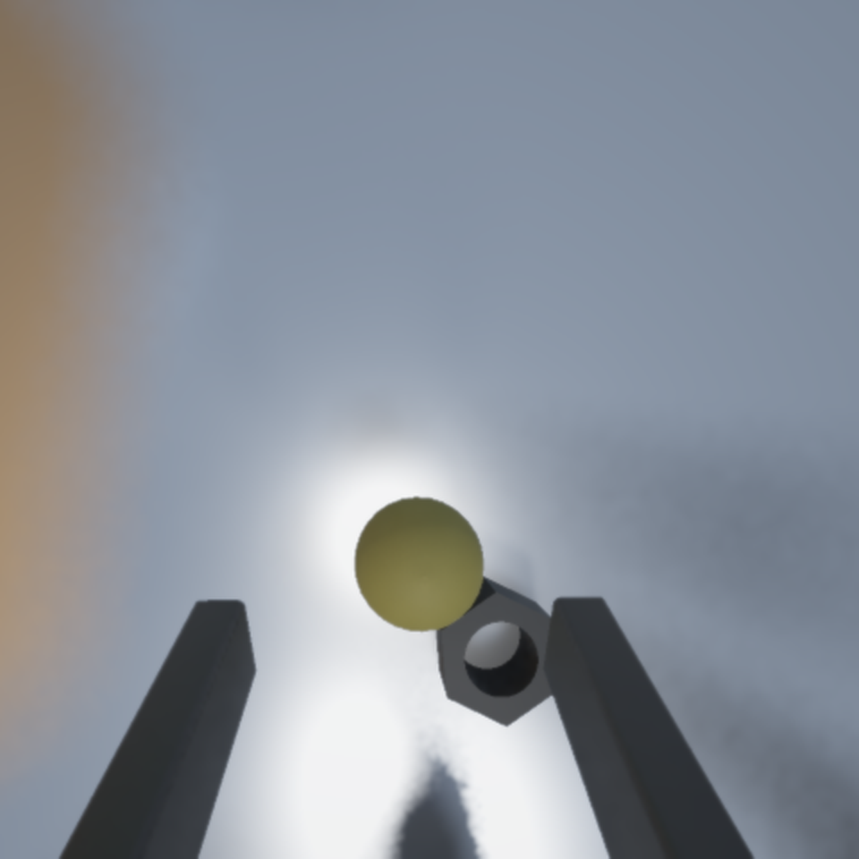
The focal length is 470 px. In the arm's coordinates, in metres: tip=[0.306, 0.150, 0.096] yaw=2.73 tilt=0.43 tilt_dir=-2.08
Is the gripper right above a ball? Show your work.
Ball: at (417, 564)
Going straight down, the gripper lands at: (392, 586)
Offset right in the picture ≈ 0.008 m
Offset up in the picture ≈ 0.007 m
Picture right, in the arm's axes = (cos(yaw), sin(yaw)) = (cos(2.73), sin(2.73)) = (-0.916, 0.400)
Picture up, in the arm's axes = (-sin(yaw), cos(yaw)) = (-0.400, -0.916)
Move = offset right · picture right + offset up · picture up = 0.008 · (-0.916, 0.400) + 0.007 · (-0.400, -0.916) = (-0.010, -0.003) m
New position = tip + move = (0.306, 0.150) + (-0.010, -0.003) = (0.296, 0.147) m
Distance to move = √((-0.010)² + (-0.003)²) = 0.010 m
Lined up (within 0.02 m)? 0.010 < 0.02, so yes
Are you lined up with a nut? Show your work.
Nut: at (503, 680)
Going straight down, the gripper lands at: (392, 586)
Offset right in the picture ≈ 0.040 m
Offset up in the picture ≈ -0.042 m
Picture right, in the arm's axes = (cos(yaw), sin(yaw)) = (cos(2.73), sin(2.73)) = (-0.916, 0.400)
Picture up, in the arm's axes = (-sin(yaw), cos(yaw)) = (-0.400, -0.916)
Move = offset right · picture right + offset up · picture up = 0.040 · (-0.916, 0.400) + (-0.042) · (-0.400, -0.916) = (-0.020, 0.054) m
New position = tip + move = (0.306, 0.150) + (-0.020, 0.054) = (0.286, 0.204) m
Distance to move = √((-0.020)² + 0.054²) = 0.058 m
Lined up (within 0.02 m)? 0.058 ≥ 0.02, so no
